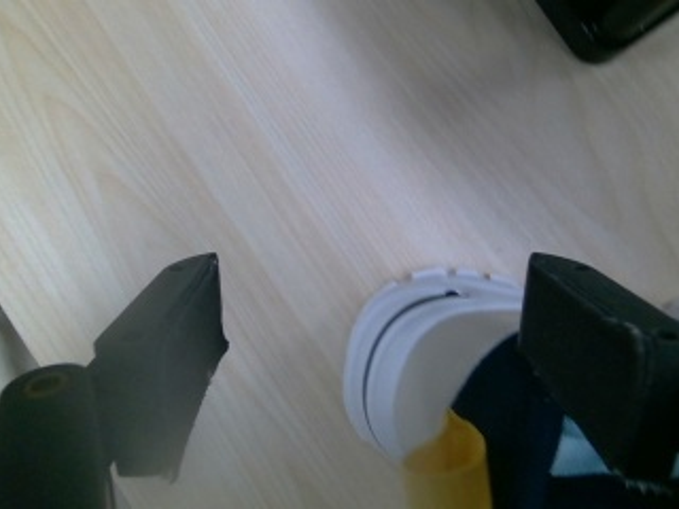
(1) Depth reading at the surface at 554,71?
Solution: approximately 0.193 metres
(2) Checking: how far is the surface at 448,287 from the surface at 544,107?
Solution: approximately 0.085 metres
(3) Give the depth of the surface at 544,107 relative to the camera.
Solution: approximately 0.193 metres
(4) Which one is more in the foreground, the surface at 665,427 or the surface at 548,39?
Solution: the surface at 665,427
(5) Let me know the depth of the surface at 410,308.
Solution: approximately 0.175 metres
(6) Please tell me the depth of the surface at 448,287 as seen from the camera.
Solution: approximately 0.188 metres
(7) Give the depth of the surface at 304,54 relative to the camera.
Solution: approximately 0.197 metres
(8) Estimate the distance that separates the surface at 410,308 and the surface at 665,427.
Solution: approximately 0.109 metres
